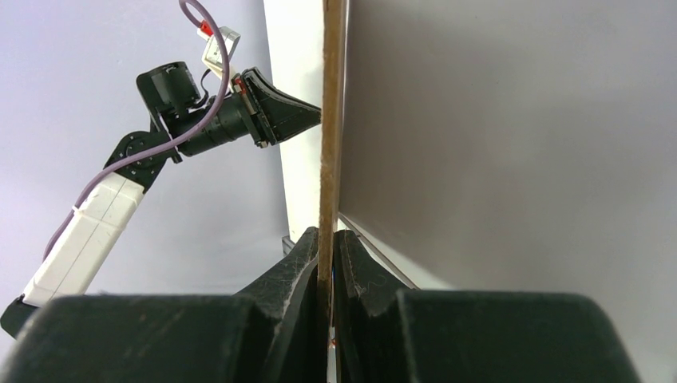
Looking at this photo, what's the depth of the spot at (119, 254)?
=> About 27.9 in from the camera.
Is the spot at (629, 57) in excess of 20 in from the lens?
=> No
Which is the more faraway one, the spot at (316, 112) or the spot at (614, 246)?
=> Probably the spot at (316, 112).
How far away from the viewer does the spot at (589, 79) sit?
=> Maybe 8.0 in.
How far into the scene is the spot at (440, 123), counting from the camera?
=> 12.5 in or so.
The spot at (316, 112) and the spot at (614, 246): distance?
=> I'd say 14.0 in.
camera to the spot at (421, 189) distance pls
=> About 14.0 in.
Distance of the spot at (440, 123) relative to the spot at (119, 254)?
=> Best guess: 27.4 in.
